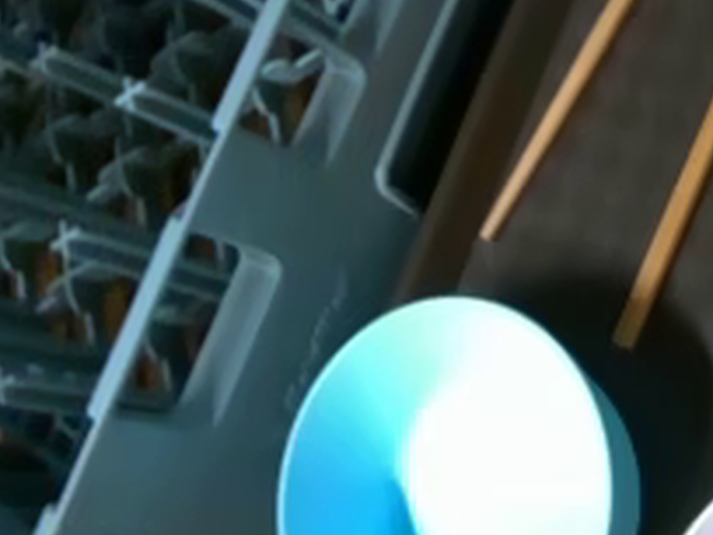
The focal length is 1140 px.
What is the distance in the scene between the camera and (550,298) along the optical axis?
0.384 metres

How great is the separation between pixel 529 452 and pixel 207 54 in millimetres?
234

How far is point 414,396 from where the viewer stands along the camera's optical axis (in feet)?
1.274

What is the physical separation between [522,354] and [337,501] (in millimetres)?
81

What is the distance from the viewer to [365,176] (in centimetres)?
40.1

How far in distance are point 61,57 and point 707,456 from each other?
334 mm

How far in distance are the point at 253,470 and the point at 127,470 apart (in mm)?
50

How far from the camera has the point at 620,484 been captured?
1.043 ft

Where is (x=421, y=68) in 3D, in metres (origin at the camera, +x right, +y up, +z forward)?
(0.024, 0.070, 0.403)

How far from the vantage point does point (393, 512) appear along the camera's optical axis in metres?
0.392

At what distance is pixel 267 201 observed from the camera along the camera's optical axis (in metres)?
0.377

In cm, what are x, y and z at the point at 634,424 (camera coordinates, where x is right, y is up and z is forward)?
(8.9, -5.1, 35.5)

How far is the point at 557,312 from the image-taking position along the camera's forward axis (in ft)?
1.250

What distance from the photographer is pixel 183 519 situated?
0.395m

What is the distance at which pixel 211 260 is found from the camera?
0.385 meters

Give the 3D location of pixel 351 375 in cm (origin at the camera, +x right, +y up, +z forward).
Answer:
(0.0, -3.5, 37.9)
